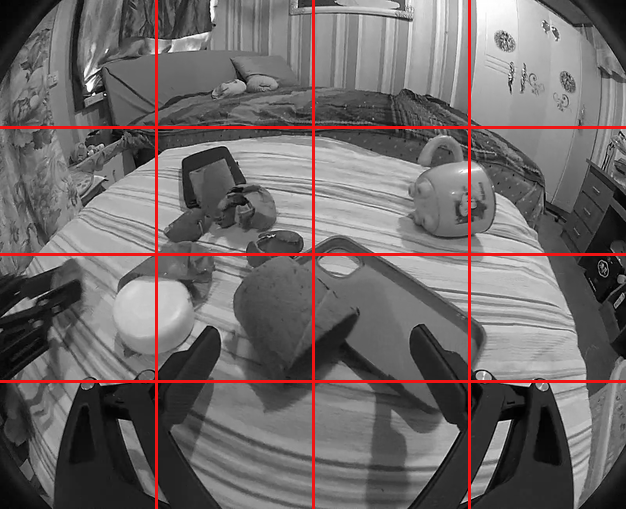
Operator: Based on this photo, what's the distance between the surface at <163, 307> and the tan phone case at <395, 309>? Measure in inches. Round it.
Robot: Approx. 6 inches
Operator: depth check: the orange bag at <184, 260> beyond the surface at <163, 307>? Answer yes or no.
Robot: Yes
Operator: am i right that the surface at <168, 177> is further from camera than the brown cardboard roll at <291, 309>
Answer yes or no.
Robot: Yes
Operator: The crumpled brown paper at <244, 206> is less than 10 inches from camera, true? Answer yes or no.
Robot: Yes
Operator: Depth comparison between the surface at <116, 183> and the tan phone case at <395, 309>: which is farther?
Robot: The surface at <116, 183>
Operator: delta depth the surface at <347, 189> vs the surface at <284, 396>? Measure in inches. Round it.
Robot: Approx. 6 inches
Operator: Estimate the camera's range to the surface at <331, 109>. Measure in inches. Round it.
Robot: Approx. 30 inches
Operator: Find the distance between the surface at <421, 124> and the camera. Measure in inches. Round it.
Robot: Approx. 27 inches
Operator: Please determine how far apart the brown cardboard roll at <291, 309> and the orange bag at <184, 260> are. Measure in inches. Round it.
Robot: Approx. 4 inches
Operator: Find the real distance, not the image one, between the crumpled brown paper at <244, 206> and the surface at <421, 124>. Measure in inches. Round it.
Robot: Approx. 30 inches
